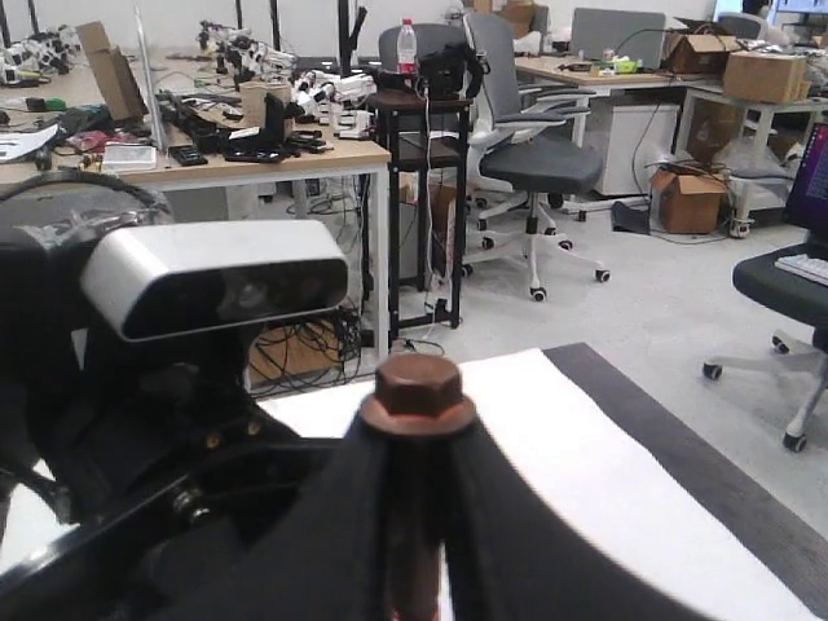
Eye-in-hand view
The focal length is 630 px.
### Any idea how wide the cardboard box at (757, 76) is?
0.20 m

